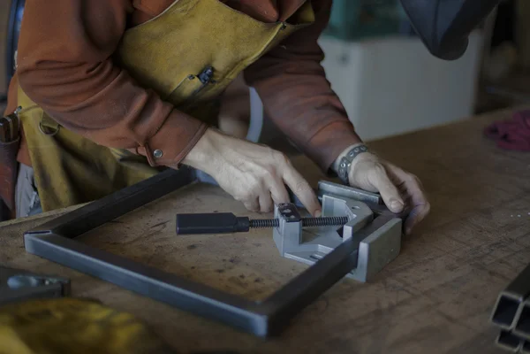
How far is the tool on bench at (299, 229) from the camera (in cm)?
89.3
